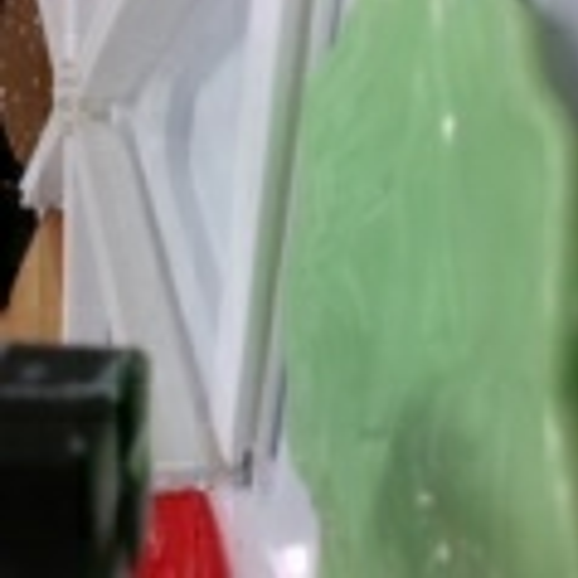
Prompt: please estimate depth for pixel 279,167
Response: 10.1 cm

Prompt: Length of the straight line joining pixel 279,167 and pixel 269,269?
Response: 1.5 cm

Prompt: Check if pixel 269,269 is closer to camera than pixel 191,31.
Response: yes

Prompt: What distance is pixel 51,318 from the camera at?
Response: 23.3 cm

Prompt: Would you say pixel 541,80 lies more than 8 cm from where the camera is?
Response: no

Prompt: Does pixel 167,17 lie beyond 20 cm of the camera?
Response: no

Prompt: Estimate the camera's range to pixel 259,449.
Response: 12.0 cm

